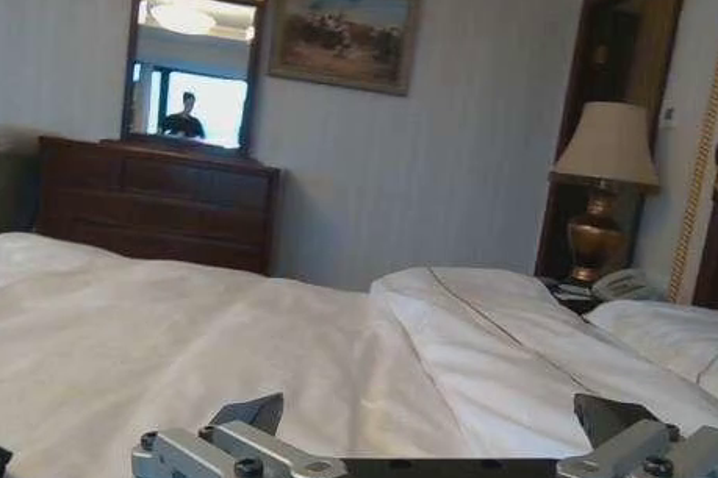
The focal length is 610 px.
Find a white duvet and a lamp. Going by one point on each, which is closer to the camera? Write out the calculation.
White duvet: at (55, 350), depth: about 85.4 cm
Lamp: at (604, 155), depth: about 228.8 cm
Comparison: 85.4 < 228.8
Answer: white duvet
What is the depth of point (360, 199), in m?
3.627
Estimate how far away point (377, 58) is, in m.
3.511
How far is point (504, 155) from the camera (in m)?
3.674
